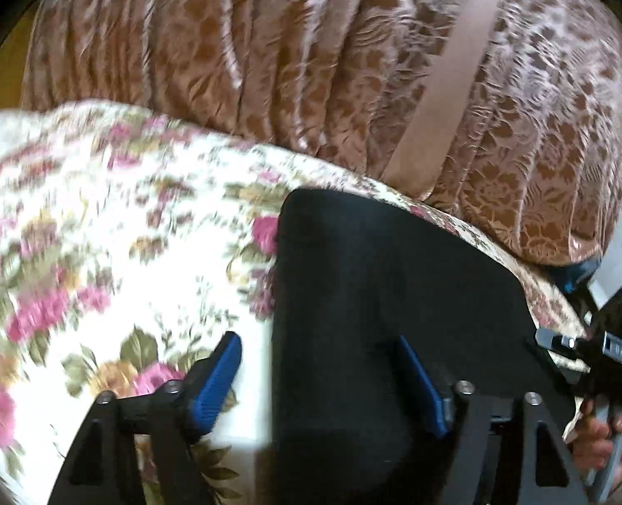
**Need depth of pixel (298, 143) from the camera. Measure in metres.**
0.524 metres

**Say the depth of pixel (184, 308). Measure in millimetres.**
149 millimetres

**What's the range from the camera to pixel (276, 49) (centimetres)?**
36.3 centimetres

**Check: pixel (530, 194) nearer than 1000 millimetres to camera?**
yes

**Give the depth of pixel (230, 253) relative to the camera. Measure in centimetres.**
20.7 centimetres

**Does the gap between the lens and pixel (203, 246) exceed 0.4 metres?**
no

